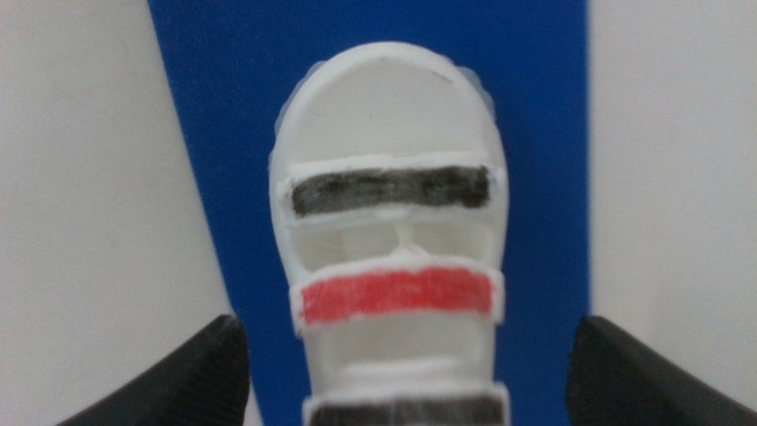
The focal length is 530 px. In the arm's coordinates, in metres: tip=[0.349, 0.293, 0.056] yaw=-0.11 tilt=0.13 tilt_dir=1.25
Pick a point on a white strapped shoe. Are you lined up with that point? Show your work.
White strapped shoe: at (390, 237)
Going straight down, the gripper lands at: (408, 354)
Gap right in the picture ~ -0.004 m
Gap up in the picture ~ 0.027 m
Picture right, in the arm's axes = (cos(yaw), sin(yaw)) = (cos(-0.11), sin(-0.11)) = (0.994, -0.110)
Picture up, in the arm's axes = (-sin(yaw), cos(yaw)) = (0.110, 0.994)
Move = gap right * picture right + gap up * picture up = -0.004 * (0.994, -0.110) + 0.027 * (0.110, 0.994) = (-0.001, 0.027) m
Target = tip + move = (0.349, 0.293) + (-0.001, 0.027) = (0.348, 0.320) m
Length of the move = sqrt((-0.001)**2 + 0.027**2) = 0.027 m
Lined up (within 0.02 m)? 0.027 >= 0.02, so no
